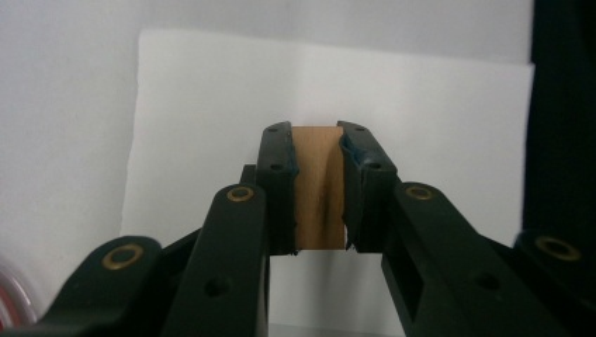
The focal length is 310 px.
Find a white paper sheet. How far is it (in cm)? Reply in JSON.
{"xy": [227, 84], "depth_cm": 11.4}
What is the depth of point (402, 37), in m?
0.114
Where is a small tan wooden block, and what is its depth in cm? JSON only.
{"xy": [319, 179], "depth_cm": 9.6}
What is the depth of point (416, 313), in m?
0.065
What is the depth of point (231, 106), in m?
0.114
